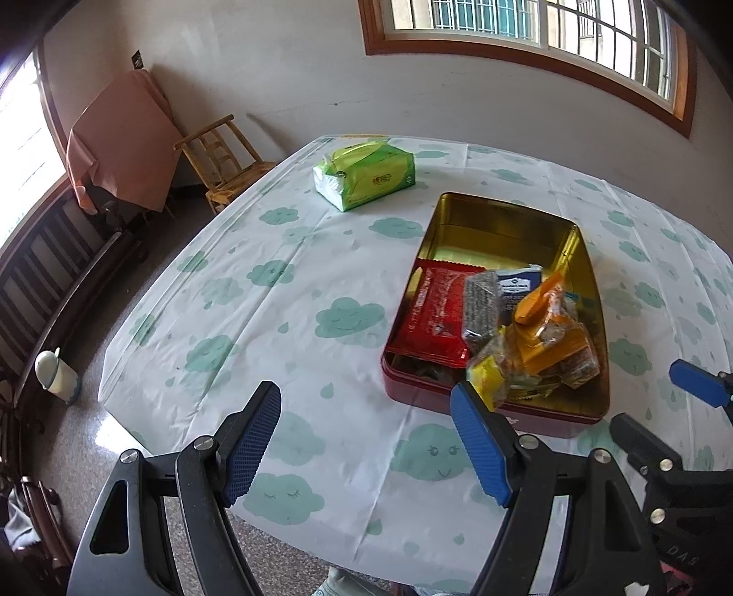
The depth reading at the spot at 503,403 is 6 inches.
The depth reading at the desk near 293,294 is 12 inches.
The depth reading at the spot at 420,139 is 22 inches.
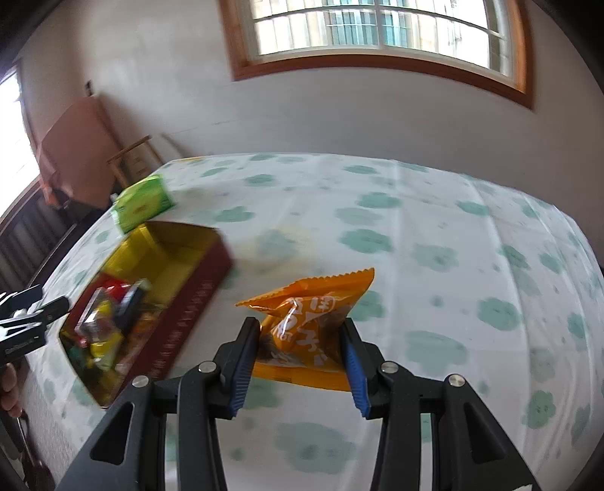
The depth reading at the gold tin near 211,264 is 9 inches.
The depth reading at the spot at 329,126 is 39 inches.
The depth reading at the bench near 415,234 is 11 inches.
